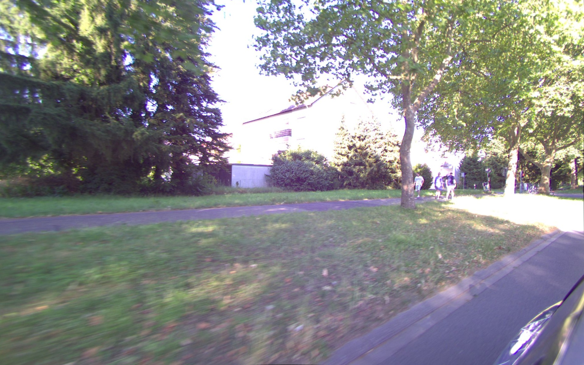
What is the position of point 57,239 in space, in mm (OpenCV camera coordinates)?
(-3871, 978, 5073)

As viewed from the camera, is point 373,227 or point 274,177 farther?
point 274,177

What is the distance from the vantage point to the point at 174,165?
1842 cm

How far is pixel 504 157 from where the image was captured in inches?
2318

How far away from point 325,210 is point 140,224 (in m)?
5.56

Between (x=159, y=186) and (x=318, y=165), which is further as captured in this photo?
(x=318, y=165)

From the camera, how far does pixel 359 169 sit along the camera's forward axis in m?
35.7

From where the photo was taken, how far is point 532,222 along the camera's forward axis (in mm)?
9639

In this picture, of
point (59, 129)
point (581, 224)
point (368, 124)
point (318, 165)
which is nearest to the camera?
point (581, 224)

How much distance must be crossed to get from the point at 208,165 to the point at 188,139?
2934 millimetres

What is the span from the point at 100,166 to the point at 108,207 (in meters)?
9.23

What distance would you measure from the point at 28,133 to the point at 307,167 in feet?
63.7

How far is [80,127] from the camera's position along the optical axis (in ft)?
43.4

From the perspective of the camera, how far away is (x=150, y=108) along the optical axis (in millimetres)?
18711

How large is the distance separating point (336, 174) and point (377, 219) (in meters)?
25.1

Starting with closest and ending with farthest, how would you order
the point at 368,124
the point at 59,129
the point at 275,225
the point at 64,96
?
1. the point at 275,225
2. the point at 59,129
3. the point at 64,96
4. the point at 368,124

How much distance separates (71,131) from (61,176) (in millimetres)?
4537

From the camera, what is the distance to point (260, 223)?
293 inches

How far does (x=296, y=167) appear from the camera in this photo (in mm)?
27141

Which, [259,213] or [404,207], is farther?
[404,207]

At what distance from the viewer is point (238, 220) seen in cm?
755

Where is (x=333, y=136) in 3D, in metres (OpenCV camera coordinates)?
(5.26, -4.78, 35.11)

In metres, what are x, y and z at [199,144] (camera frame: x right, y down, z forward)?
(-5.54, -2.06, 18.76)
